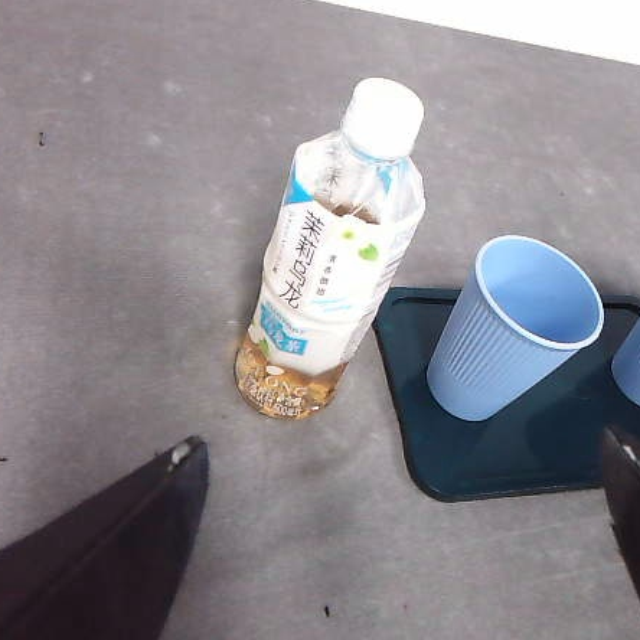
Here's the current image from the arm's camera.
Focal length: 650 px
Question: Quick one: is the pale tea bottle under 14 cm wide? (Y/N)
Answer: Y

